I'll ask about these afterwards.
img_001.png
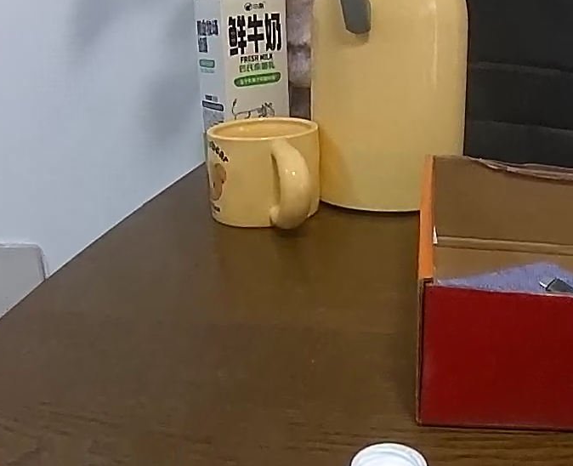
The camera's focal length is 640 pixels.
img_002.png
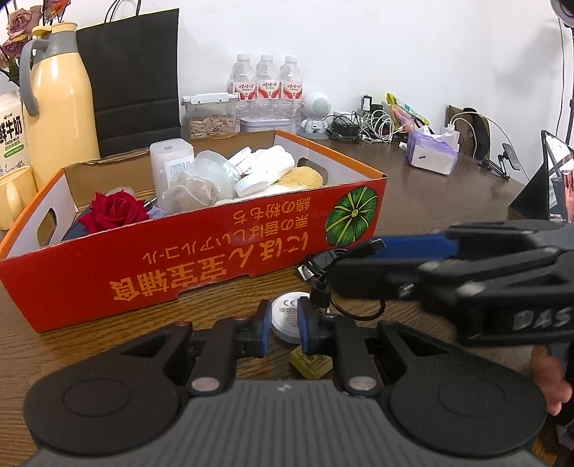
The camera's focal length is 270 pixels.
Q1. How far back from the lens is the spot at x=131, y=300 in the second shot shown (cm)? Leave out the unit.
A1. 16.6

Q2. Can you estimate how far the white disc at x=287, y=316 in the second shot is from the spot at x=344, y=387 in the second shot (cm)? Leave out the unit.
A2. 10.4

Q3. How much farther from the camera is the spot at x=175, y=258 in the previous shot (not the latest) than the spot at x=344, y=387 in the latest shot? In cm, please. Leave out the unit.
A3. 42.8

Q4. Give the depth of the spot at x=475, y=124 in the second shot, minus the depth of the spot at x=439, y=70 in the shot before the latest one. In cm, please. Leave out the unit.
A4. 43.5

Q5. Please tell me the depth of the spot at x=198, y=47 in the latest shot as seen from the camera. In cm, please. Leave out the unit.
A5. 50.8

